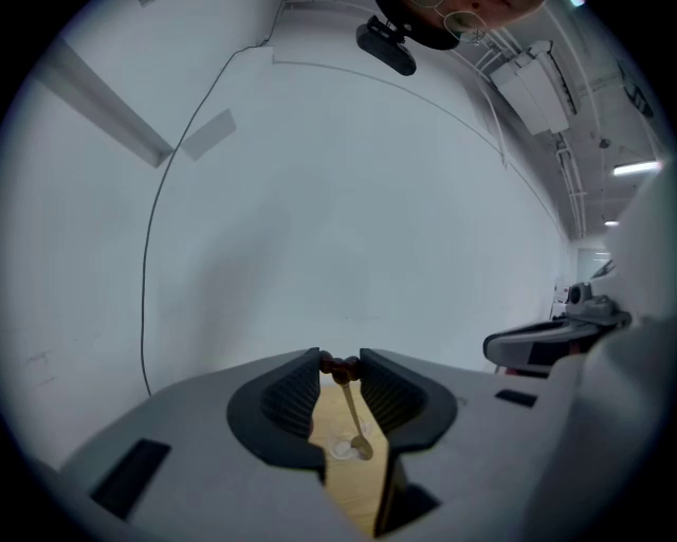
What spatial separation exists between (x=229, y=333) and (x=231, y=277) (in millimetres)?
187

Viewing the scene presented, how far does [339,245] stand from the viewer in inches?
20.31

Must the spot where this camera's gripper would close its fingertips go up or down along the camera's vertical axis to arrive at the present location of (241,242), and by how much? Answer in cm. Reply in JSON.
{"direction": "up", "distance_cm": 14.0}

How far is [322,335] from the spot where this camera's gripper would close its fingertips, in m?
0.44

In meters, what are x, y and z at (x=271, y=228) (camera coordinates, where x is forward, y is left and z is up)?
(0.462, 0.211, 0.133)

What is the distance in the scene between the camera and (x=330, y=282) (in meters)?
0.52

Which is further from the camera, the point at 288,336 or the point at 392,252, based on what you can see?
the point at 392,252

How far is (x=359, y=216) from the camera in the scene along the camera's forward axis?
1.729 feet

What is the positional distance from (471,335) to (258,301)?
3.402ft

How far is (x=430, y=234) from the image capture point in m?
0.59

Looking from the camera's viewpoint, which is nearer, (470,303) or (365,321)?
(365,321)

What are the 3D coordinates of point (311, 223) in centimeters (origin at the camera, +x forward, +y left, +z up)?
(49.2, 9.0, 15.1)

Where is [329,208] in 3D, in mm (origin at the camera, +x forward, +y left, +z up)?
(502, 34, 208)

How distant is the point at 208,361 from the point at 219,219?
0.49m

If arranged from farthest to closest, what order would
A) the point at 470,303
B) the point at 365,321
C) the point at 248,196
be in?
the point at 470,303 → the point at 365,321 → the point at 248,196

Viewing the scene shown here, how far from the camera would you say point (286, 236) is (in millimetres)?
475

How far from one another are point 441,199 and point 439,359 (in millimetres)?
756

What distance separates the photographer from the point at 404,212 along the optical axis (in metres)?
0.57

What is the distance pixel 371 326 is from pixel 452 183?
752mm

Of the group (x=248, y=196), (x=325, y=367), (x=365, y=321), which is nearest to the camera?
(x=325, y=367)

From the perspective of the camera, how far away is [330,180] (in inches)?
19.59

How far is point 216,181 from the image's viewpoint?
1.326 ft

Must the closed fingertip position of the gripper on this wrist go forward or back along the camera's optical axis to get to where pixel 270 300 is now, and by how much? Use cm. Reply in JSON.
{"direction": "forward", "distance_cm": 36.3}

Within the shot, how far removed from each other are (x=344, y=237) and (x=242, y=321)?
0.43 m

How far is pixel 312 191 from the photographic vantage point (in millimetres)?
486

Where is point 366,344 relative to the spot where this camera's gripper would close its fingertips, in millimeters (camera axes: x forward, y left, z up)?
(448, -91, -220)

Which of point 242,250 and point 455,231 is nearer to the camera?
point 242,250
